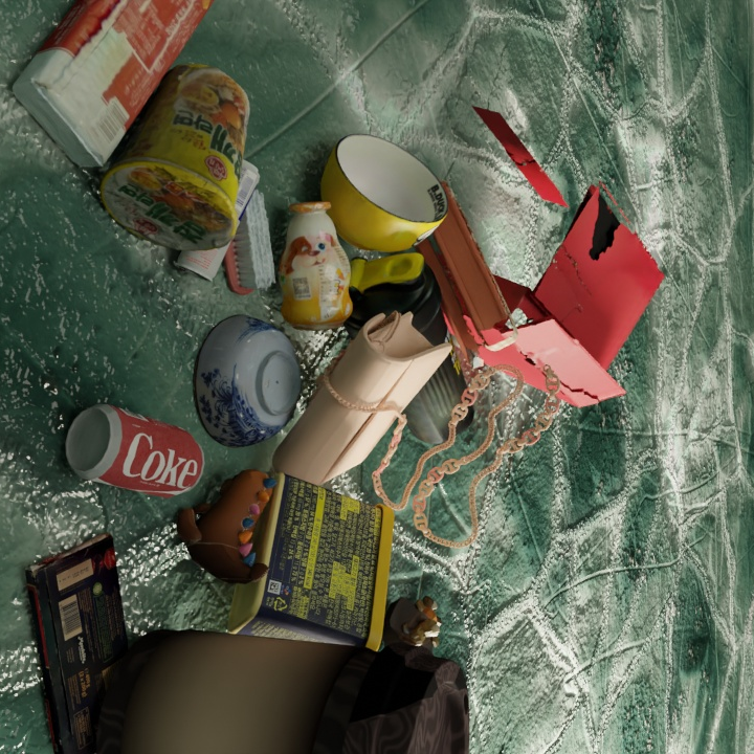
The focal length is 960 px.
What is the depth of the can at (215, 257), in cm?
74.0
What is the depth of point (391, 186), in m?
0.841
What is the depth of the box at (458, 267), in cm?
92.9
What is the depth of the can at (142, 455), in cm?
68.9
